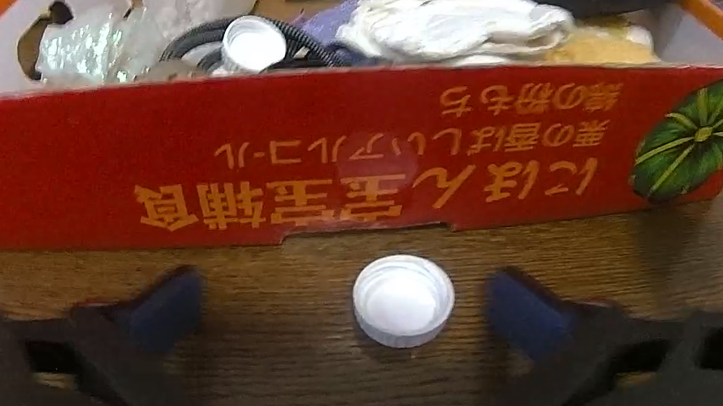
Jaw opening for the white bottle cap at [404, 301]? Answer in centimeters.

3.0 cm

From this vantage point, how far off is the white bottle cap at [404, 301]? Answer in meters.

0.145 m

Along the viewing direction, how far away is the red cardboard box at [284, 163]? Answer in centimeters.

14.8 cm

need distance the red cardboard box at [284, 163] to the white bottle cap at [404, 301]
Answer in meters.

0.053 m

